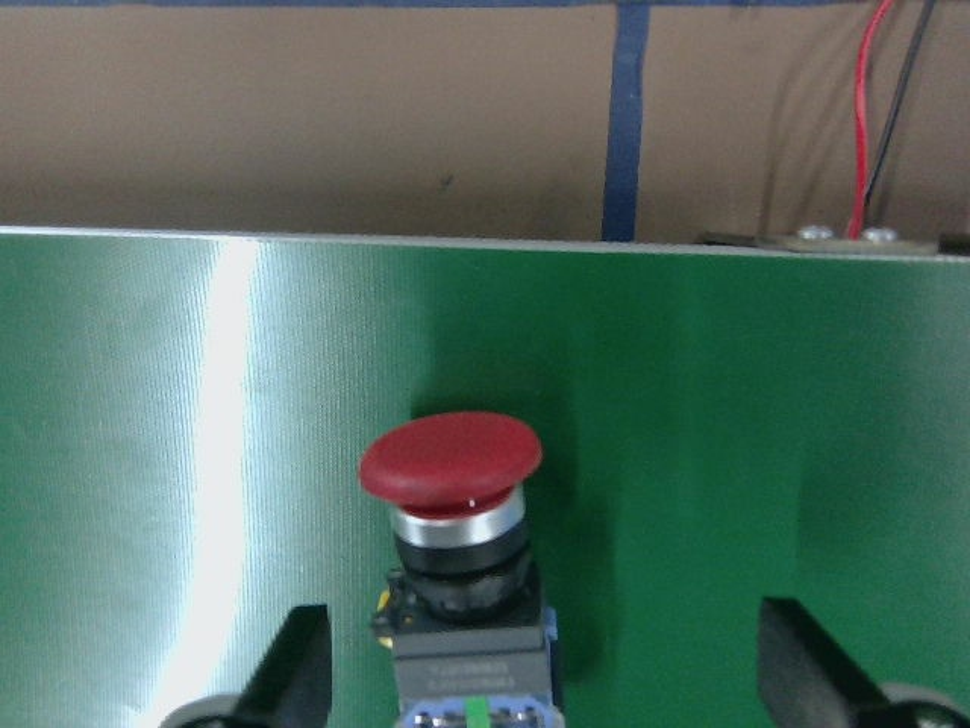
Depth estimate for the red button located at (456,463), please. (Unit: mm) approx. 144 mm
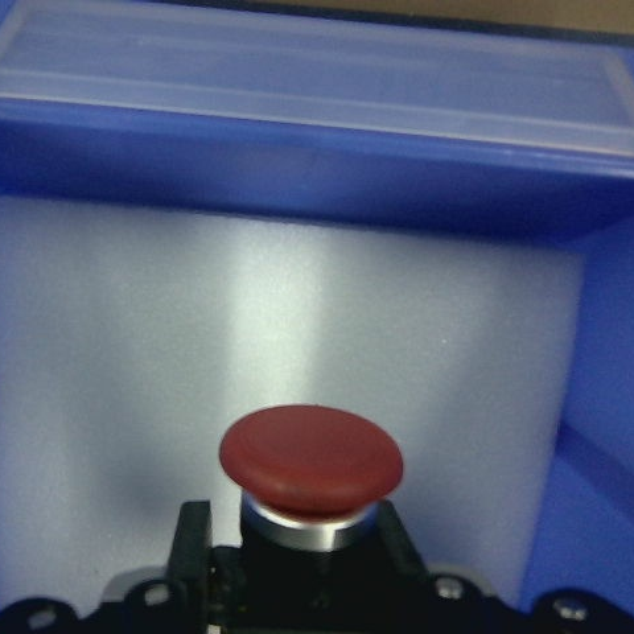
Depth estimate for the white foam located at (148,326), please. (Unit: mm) approx. 182 mm
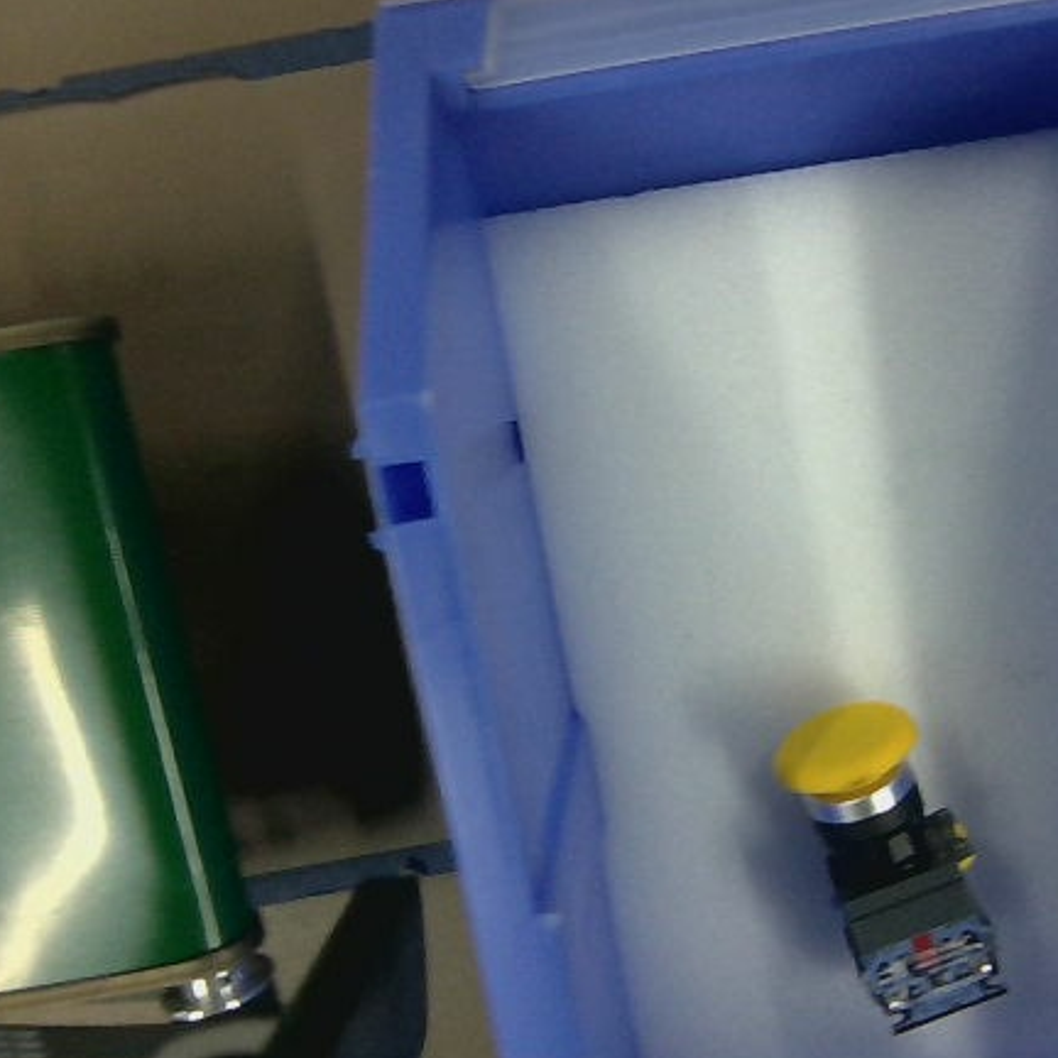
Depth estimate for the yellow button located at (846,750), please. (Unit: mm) approx. 288 mm
